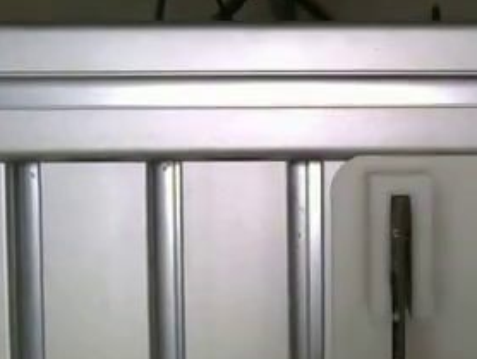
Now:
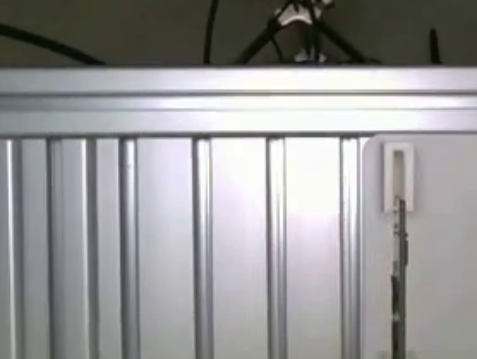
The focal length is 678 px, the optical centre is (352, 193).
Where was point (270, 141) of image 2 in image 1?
[160, 167]
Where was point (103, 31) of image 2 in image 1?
[49, 7]
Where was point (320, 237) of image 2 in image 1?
[251, 348]
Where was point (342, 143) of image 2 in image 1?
[292, 171]
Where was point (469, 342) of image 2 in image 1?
out of view
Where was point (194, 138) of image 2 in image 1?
[14, 161]
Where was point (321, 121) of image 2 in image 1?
[253, 128]
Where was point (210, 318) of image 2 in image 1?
out of view
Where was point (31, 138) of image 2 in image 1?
out of view
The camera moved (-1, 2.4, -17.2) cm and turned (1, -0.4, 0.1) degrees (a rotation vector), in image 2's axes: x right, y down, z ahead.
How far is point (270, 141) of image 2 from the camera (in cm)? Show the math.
Match in image 1: (160, 167)
Lens distortion: small
With the camera's turn undone = (160, 167) rotated by (-1, 0.4, -0.1) degrees = (165, 179)
Parallax in x = 165 - 270 = -105 px
Pixels from centre = 165 - 352 = -187 px
Depth = (focal length × move right - pixels from centre × move ahead) / parallax = (678 × (-1) - (-187) × (-17.2)) / (-105) = (-678 - 3216.4) / (-105) = -3894.4 / (-105) = 37.1 cm
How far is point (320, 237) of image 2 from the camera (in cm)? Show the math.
Match in image 1: (251, 348)
Lens distortion: small
With the camera's turn undone = (251, 348) rotated by (-1, 0.4, -0.1) degrees = (256, 361)
Parallax in y = 361 - 237 = 124 px
Pixels from centre = 361 - 193 = 168 px
Depth = (focal length × move down - pixels from centre × move ahead) / parallax = (678 × 2.4 - 168 × (-17.2)) / 124 = (1627.2 - (-2889.6)) / 124 = 4516.8 / 124 = 36.4 cm
